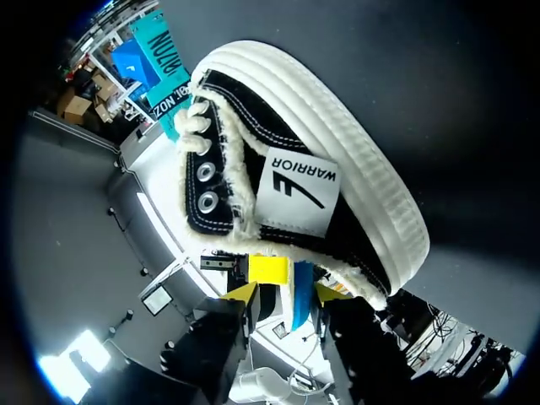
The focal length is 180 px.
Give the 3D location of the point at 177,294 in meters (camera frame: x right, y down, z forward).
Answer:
(-2.081, 1.599, 2.865)

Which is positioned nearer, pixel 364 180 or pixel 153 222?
pixel 364 180

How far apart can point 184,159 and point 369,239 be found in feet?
0.383

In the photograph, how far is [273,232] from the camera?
84mm

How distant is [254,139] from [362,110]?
2.27 inches

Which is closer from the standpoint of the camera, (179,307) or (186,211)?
(186,211)

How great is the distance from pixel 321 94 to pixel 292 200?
6.1cm

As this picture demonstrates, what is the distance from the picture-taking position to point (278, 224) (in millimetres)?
85

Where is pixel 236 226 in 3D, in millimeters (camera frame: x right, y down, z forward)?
(-21, 5, 81)

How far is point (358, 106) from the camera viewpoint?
0.069 m

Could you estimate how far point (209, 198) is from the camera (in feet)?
0.289

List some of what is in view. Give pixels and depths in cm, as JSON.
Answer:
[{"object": "insole", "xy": [302, 294], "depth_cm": 9.3}, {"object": "shoe", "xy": [304, 186], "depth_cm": 8.1}]

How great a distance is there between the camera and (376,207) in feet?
0.279

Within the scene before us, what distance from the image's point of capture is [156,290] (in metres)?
1.301

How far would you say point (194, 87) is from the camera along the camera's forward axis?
0.299ft

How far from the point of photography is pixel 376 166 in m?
0.082

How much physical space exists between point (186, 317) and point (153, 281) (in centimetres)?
227.4
